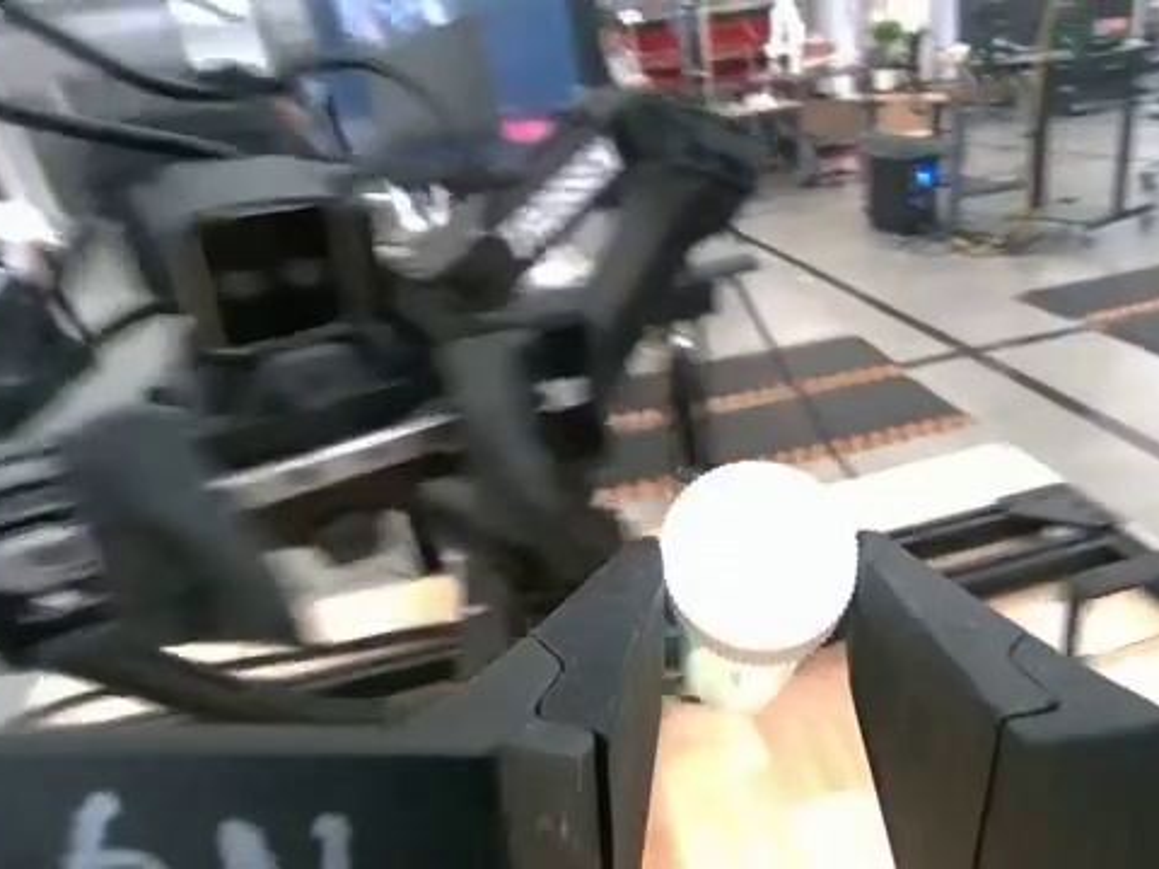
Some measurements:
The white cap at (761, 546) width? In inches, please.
0.9 inches
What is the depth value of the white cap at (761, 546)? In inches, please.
3.8 inches
